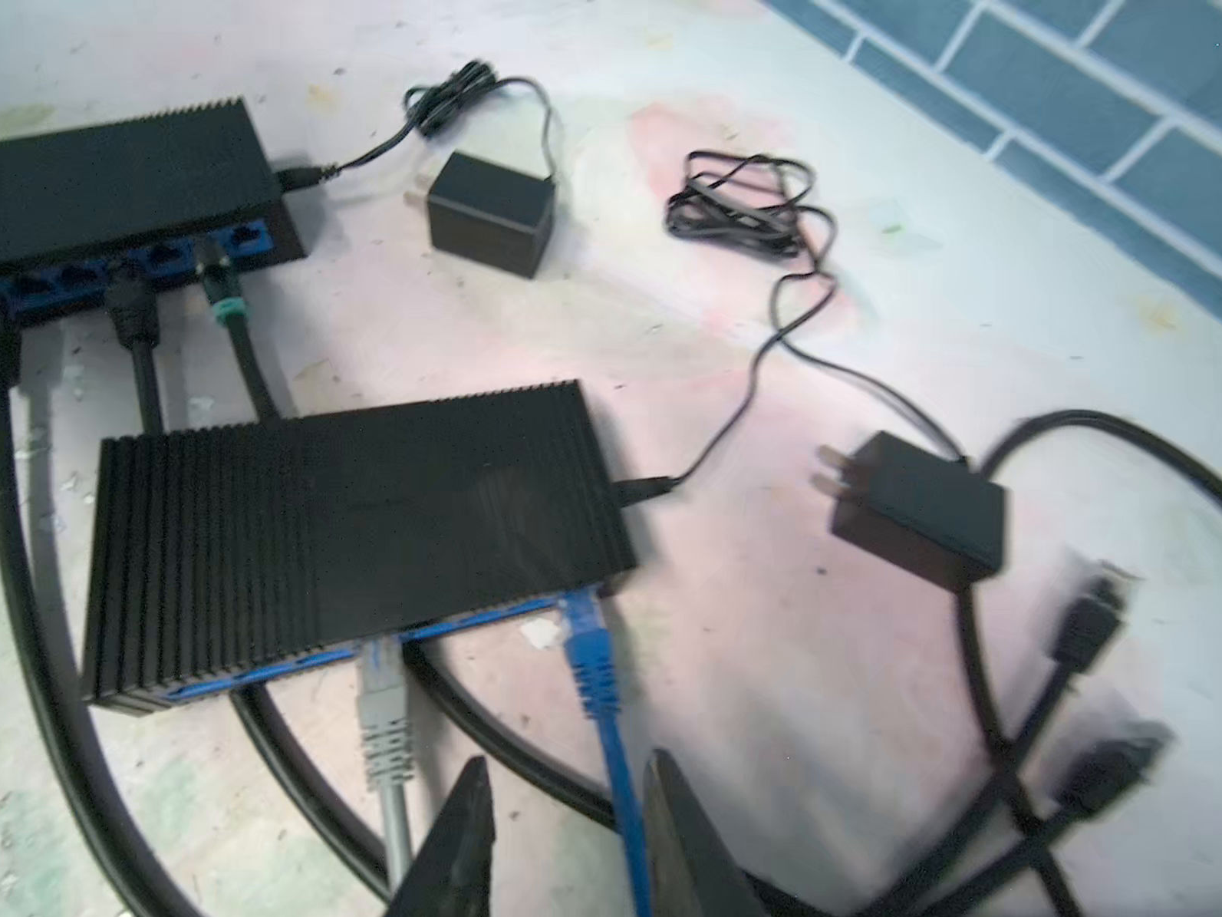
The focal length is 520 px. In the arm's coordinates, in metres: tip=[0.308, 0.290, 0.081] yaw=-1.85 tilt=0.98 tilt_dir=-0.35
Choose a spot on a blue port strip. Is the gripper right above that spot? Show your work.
Blue port strip: pixel (205, 688)
Spot straight below the gripper: (534, 784)
Offset right in the image ~ -0.088 m
Offset up in the image ~ 0.021 m
Image right, in the arm's axes = (cos(yaw), sin(yaw)) = (cos(-1.85), sin(-1.85)) = (-0.276, -0.961)
Image up, in the arm's axes = (-sin(yaw), cos(yaw)) = (0.961, -0.276)
Move = offset right * image right + offset up * image up = -0.088 * (-0.276, -0.961) + 0.021 * (0.961, -0.276) = (0.044, 0.079) m
Goal = tip + move = (0.308, 0.290) + (0.044, 0.079) = (0.352, 0.369) m
Length of the move = sqrt(0.044**2 + 0.079**2) = 0.090 m
Lined up (within 0.02 m)? 0.090 >= 0.02, so no
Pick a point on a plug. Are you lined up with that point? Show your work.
Plug: pixel (920, 509)
Spot straight below the gripper: (534, 784)
Offset right in the image ~ 0.130 m
Offset up in the image ~ 0.077 m
Image right, in the arm's axes = (cos(yaw), sin(yaw)) = (cos(-1.85), sin(-1.85)) = (-0.276, -0.961)
Image up, in the arm's axes = (-sin(yaw), cos(yaw)) = (0.961, -0.276)
Move = offset right * image right + offset up * image up = 0.130 * (-0.276, -0.961) + 0.077 * (0.961, -0.276) = (0.038, -0.146) m
Goal = tip + move = (0.308, 0.290) + (0.038, -0.146) = (0.346, 0.144) m
Length of the move = sqrt(0.038**2 + (-0.146)**2) = 0.151 m
Lined up (within 0.02 m)? 0.151 >= 0.02, so no
